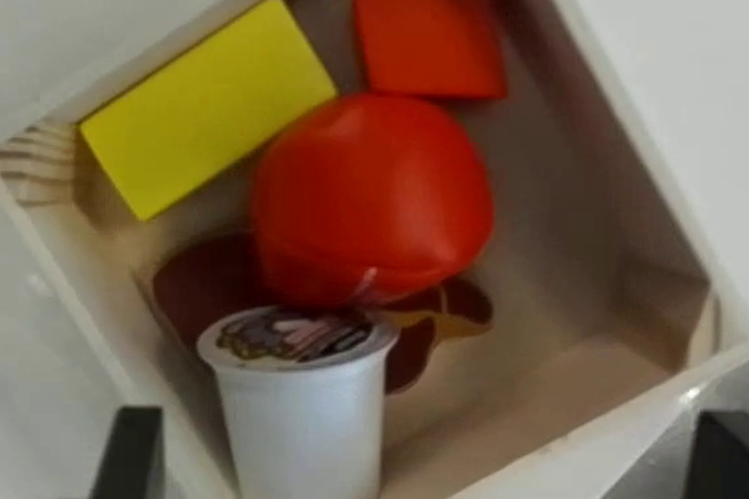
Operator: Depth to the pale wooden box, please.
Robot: Approx. 24.4 cm.
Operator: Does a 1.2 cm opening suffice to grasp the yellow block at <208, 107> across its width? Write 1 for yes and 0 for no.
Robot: 0
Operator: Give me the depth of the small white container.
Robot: Approx. 23.0 cm.
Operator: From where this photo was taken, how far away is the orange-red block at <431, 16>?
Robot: Approx. 22.5 cm.
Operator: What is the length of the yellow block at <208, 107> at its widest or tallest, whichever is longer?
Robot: Approx. 6.0 cm.
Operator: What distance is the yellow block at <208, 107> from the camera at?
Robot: Approx. 24.2 cm.
